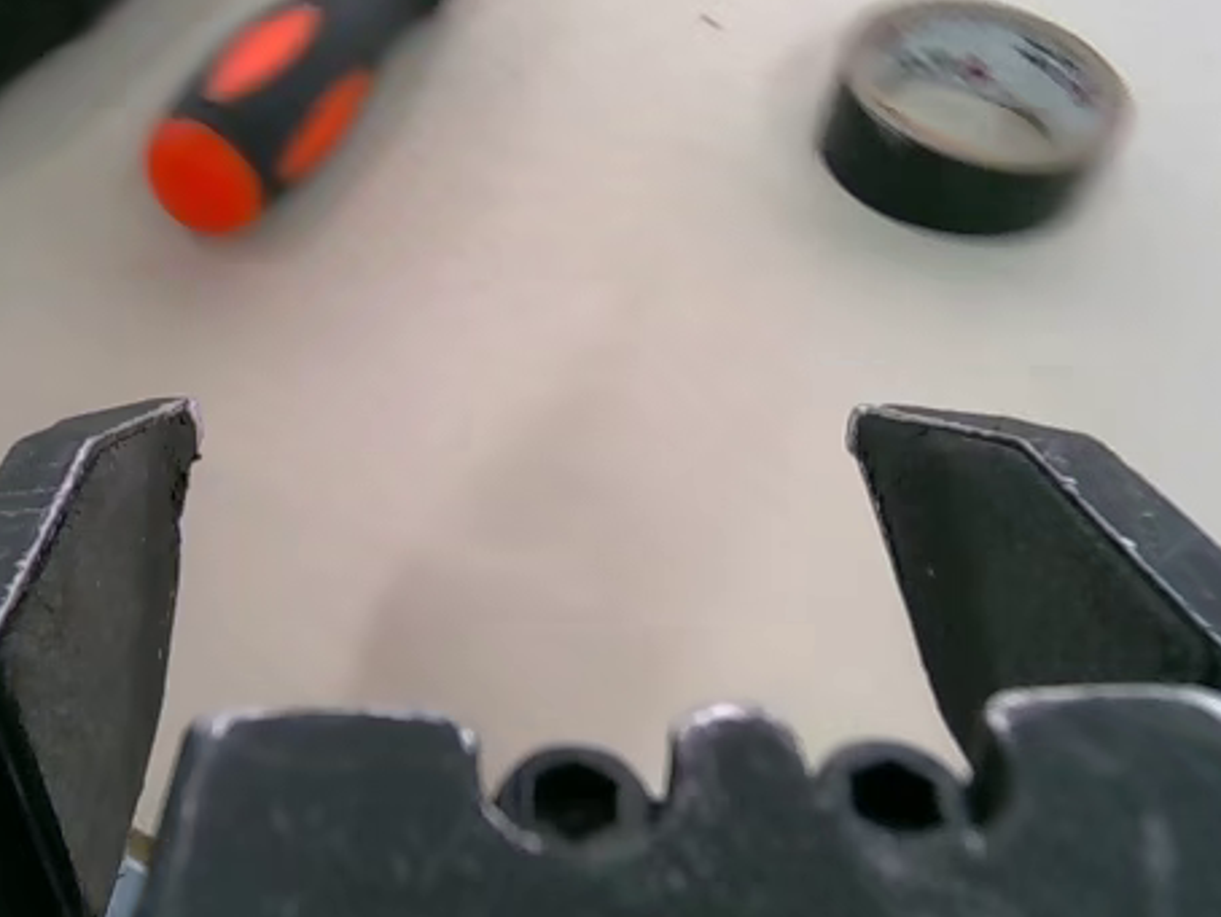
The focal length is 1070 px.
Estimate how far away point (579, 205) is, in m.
0.196
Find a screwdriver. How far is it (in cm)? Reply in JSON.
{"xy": [264, 114], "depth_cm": 17.8}
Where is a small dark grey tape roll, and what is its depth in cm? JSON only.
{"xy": [969, 47], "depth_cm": 20.1}
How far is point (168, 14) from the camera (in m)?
0.226
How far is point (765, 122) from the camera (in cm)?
21.2
